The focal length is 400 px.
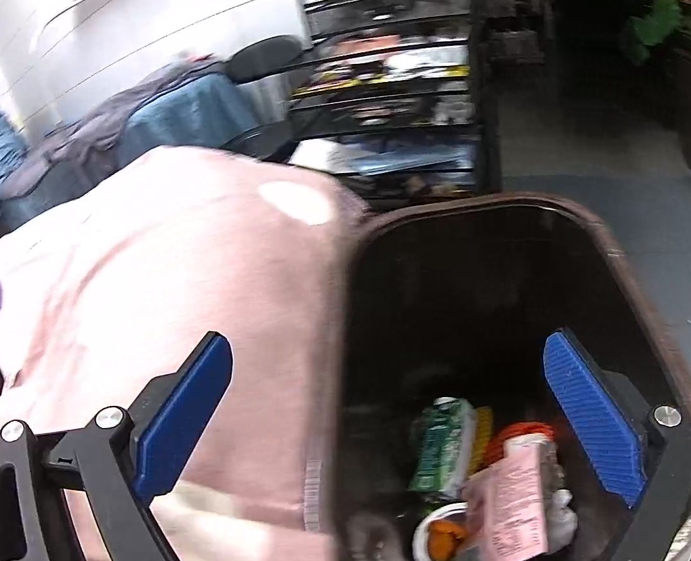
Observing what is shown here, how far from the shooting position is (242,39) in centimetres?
124.3

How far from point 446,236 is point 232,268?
18.1 centimetres

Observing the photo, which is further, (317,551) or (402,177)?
(402,177)

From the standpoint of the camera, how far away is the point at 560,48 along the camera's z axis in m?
2.52

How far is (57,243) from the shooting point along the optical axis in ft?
1.17

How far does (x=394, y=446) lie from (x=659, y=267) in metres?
1.03

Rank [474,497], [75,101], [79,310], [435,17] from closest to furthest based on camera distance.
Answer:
1. [79,310]
2. [474,497]
3. [435,17]
4. [75,101]

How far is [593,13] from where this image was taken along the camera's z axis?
227.7cm

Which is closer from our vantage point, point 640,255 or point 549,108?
point 640,255

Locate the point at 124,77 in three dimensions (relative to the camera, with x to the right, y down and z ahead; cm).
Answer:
(-112.0, -93.2, 154.4)

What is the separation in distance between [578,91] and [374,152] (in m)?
2.10

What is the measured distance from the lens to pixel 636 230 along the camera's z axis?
3.492 feet

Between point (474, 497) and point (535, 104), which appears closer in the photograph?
point (474, 497)

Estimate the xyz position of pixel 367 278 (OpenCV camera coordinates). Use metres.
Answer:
(0.018, -0.002, 0.318)

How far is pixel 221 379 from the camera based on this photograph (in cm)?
11.1

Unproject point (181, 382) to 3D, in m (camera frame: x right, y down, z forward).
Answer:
(-0.041, 0.026, 0.092)

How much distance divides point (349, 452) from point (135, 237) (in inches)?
8.61

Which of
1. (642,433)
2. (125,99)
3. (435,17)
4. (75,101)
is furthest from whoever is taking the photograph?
(75,101)

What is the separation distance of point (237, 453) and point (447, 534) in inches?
10.80

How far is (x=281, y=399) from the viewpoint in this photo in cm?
21.5

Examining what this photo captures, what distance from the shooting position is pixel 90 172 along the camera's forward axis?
93.6cm

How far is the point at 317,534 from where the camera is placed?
0.440ft

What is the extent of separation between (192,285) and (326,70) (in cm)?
59.0
